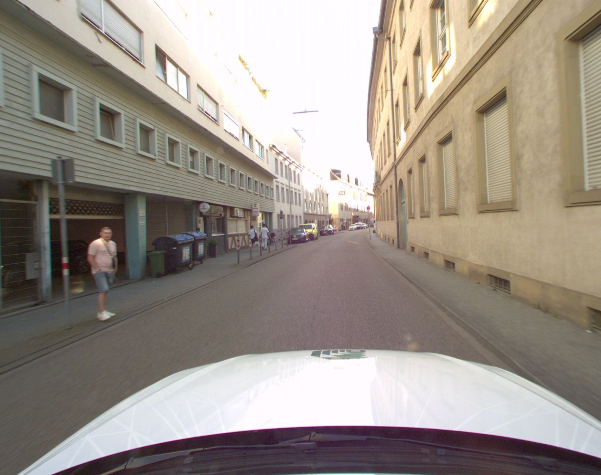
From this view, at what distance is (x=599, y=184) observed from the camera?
3878 mm

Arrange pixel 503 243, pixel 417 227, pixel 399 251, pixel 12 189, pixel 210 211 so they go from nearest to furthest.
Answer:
pixel 503 243
pixel 12 189
pixel 417 227
pixel 399 251
pixel 210 211

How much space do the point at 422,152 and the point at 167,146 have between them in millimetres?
10269

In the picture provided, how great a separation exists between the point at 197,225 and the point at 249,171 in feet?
32.8

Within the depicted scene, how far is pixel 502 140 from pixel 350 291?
14.6ft

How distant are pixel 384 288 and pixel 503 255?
2701 millimetres

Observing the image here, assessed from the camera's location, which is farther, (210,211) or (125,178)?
(210,211)

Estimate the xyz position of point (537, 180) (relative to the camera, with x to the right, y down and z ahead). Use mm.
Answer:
(3757, -880, 4889)

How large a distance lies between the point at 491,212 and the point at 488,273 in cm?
137

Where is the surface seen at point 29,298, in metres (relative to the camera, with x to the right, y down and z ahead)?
(-7.21, 1.60, 9.85)

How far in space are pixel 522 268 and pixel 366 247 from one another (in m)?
15.6

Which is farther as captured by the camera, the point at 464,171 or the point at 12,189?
the point at 12,189

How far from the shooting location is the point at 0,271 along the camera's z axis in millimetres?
7929

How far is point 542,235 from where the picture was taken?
16.0 feet

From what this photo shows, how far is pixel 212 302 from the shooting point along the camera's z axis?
7.39 m

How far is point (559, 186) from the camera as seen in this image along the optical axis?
4.35 metres

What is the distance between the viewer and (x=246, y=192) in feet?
80.8

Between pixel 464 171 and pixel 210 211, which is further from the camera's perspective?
pixel 210 211

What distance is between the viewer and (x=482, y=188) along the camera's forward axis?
7.02 metres

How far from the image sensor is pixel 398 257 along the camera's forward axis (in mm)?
13431

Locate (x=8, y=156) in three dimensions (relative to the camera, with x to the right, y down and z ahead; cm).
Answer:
(-605, -168, 758)

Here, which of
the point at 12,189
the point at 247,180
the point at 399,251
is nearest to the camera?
the point at 12,189

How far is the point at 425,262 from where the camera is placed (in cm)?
1139
